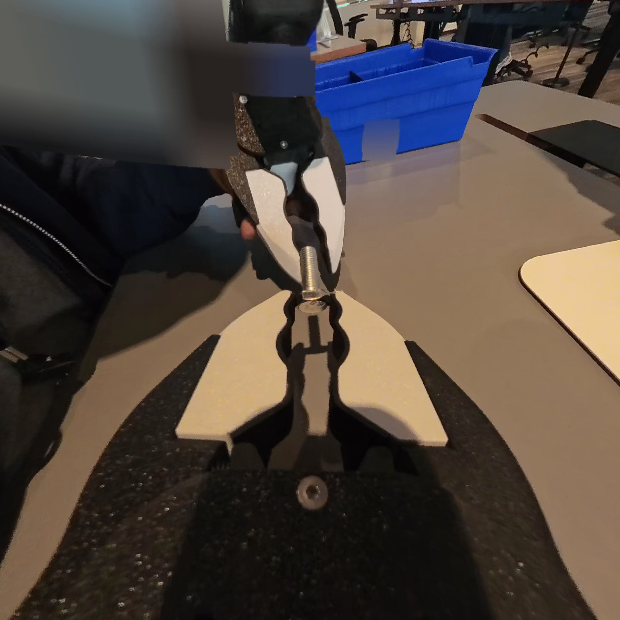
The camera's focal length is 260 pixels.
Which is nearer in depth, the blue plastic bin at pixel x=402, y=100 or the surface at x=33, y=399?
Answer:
The surface at x=33, y=399.
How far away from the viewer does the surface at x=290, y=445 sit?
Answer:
6.6 inches.
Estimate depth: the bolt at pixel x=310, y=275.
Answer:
5.5 inches.
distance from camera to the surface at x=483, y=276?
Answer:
9.2 inches.
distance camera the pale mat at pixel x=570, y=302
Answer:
7.8 inches.
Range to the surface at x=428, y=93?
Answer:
14.0 inches.
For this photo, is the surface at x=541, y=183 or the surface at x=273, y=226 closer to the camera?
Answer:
The surface at x=273, y=226.
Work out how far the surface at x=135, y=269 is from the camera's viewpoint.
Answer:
12.9 inches.
